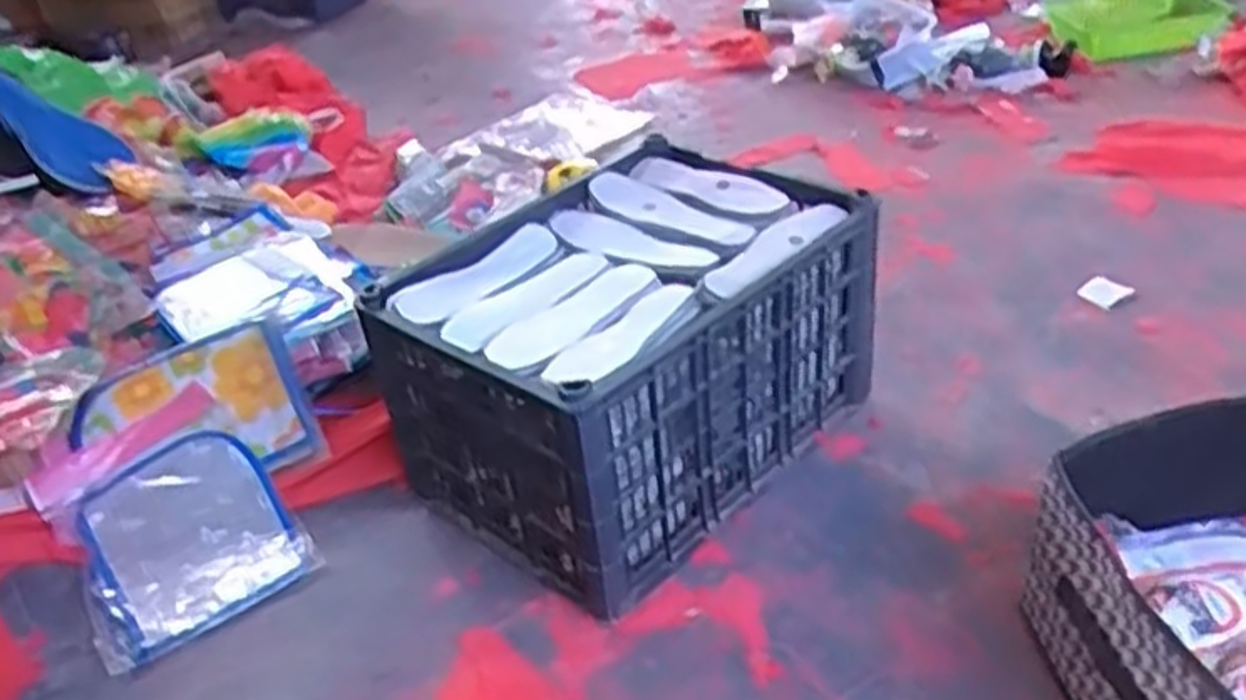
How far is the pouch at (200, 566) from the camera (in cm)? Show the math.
Edge pixels: (94, 646), (303, 528)
Real size ~ 28.0 cm
Size in pixels = sqrt((303 - 94)**2 + (646 - 528)**2) = 240 px
Focal length ~ 1060 px
Distance from the camera = focal length * real size / size in pixels = 1060 * 28.0 / 240 = 123.7 cm
